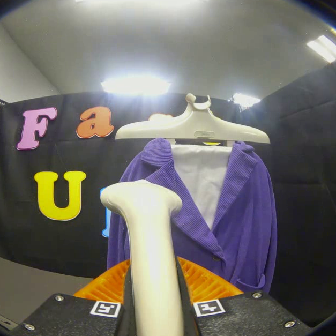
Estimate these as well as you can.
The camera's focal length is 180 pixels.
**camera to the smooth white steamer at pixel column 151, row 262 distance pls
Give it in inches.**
~3.9 in

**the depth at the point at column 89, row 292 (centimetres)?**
~6.3 cm

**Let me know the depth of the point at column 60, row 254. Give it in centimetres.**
~72.7 cm

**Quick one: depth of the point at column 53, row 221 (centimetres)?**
~76.5 cm

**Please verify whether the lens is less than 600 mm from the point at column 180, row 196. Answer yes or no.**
yes

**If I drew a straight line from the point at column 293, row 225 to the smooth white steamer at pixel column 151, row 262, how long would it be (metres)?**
~0.828 m

